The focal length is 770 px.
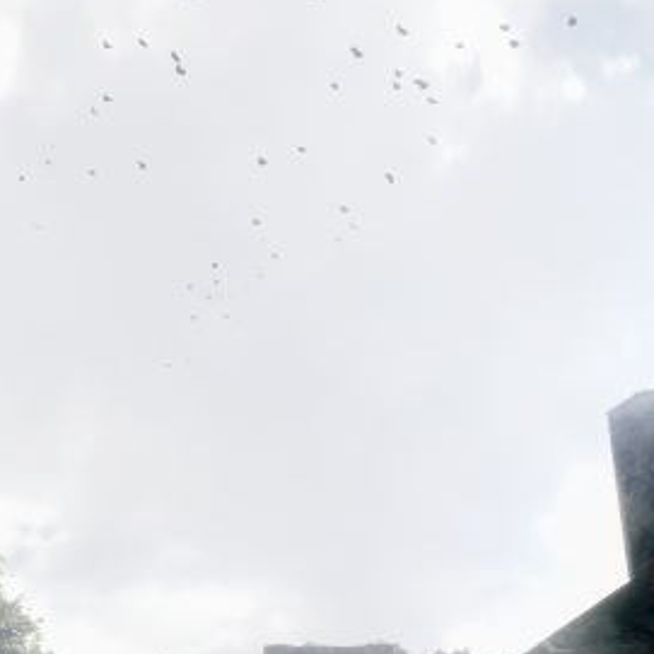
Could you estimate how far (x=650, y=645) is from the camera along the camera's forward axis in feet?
4.49

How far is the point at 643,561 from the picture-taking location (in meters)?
1.47

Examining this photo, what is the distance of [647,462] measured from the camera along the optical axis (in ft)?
5.11

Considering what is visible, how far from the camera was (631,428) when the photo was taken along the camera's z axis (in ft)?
5.32
